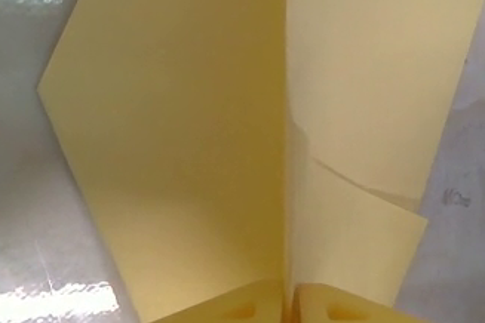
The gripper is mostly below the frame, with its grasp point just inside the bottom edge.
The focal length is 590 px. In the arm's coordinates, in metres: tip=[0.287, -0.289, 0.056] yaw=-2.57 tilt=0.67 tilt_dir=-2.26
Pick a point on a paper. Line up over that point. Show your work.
Paper: at (168, 95)
Where the gripper would land: (187, 224)
Error right in the picture ≈ -0.002 m
Error up in the picture ≈ 0.027 m
Picture right, in the arm's axes = (cos(yaw), sin(yaw)) = (cos(-2.57), sin(-2.57)) = (-0.841, -0.541)
Picture up, in the arm's axes = (-sin(yaw), cos(yaw)) = (0.541, -0.841)
Move = error right × picture right + error up × picture up = -0.002 × (-0.841, -0.541) + 0.027 × (0.541, -0.841) = (0.016, -0.022) m
New position = tip + move = (0.287, -0.289) + (0.016, -0.022) = (0.303, -0.311) m
Distance to move = √(0.016² + (-0.022)²) = 0.027 m
Lined up already (within 0.02 m)? 0.027 ≥ 0.02, so no
